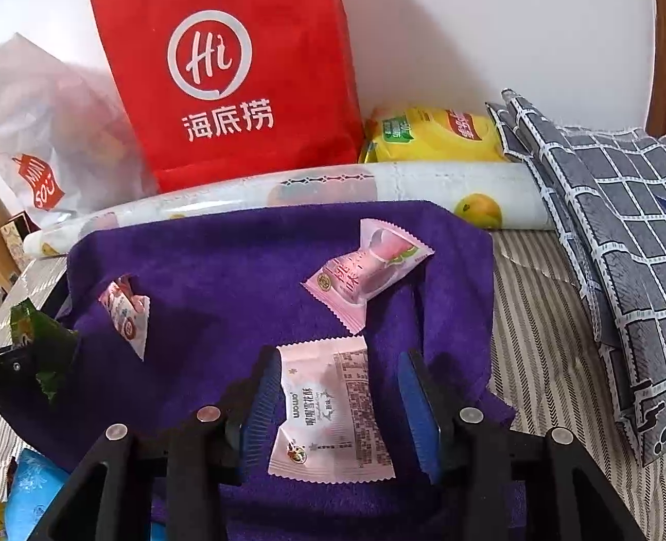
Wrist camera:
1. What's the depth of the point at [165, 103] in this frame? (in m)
Around 0.239 m.
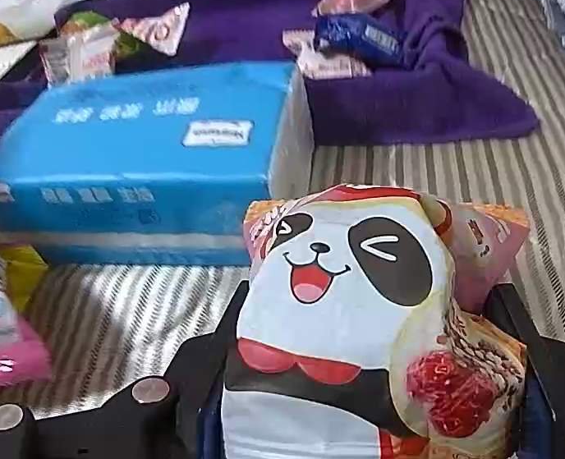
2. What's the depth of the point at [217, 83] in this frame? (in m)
Around 0.220 m.
